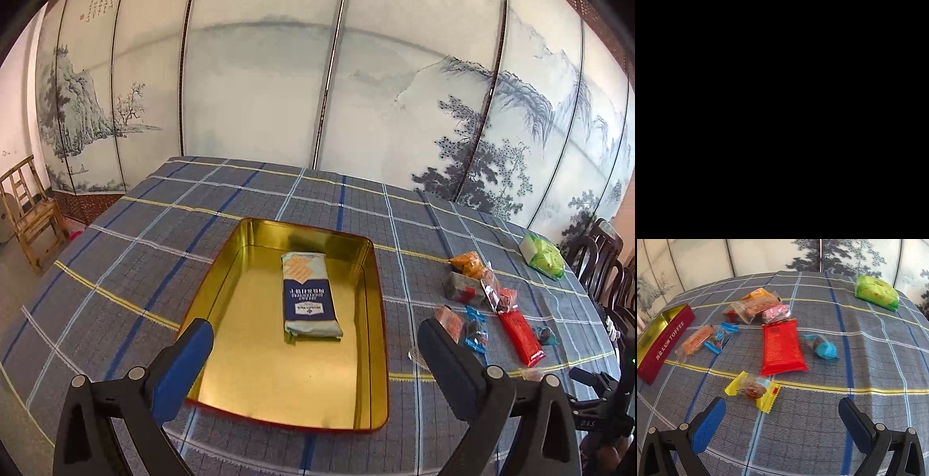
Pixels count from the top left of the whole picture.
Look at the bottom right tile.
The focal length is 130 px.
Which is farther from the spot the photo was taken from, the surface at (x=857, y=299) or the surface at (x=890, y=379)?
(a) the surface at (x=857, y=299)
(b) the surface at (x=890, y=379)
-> a
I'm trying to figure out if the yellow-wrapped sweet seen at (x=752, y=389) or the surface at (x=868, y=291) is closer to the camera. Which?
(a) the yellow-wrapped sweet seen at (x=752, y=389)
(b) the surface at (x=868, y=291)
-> a
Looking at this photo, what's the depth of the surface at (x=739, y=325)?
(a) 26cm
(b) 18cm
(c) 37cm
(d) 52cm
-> a
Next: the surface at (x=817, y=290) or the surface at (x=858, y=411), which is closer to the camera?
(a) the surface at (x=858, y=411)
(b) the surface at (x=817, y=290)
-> a
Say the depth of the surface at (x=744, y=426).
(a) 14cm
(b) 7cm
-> a
